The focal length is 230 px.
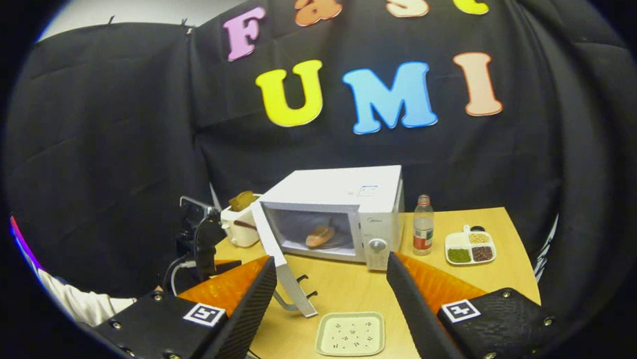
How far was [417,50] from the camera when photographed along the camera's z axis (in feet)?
2.230

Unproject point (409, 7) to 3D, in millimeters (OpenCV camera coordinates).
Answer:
(383, -824, 611)

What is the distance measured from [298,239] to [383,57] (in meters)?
0.857

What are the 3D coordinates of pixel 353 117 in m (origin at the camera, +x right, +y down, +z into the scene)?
(0.145, -0.292, 0.889)

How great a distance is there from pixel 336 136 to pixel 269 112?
14.32 inches

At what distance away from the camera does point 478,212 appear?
0.667 metres

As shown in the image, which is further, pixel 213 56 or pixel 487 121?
pixel 213 56

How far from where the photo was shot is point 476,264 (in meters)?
0.456

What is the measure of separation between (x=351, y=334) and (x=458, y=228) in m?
0.516

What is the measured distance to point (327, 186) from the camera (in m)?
0.652

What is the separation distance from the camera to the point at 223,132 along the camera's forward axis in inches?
44.07

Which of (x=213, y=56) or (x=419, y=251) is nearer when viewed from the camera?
(x=419, y=251)

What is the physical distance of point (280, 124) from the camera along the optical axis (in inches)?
39.96

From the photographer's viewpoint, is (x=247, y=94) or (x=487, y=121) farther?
(x=247, y=94)

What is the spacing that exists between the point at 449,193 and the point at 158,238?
1593 millimetres

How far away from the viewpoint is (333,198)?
0.566 metres

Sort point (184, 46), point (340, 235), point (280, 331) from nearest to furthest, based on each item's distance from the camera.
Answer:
point (280, 331), point (340, 235), point (184, 46)

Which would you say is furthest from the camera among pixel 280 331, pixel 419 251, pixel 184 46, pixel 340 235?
pixel 184 46

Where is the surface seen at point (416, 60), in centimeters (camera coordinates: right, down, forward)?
(38.7, -53.0, 69.8)

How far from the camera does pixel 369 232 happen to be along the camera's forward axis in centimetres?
50.4

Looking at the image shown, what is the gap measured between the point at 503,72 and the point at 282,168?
1135 millimetres

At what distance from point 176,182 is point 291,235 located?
82.0 centimetres

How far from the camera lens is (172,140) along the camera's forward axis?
1.051 m
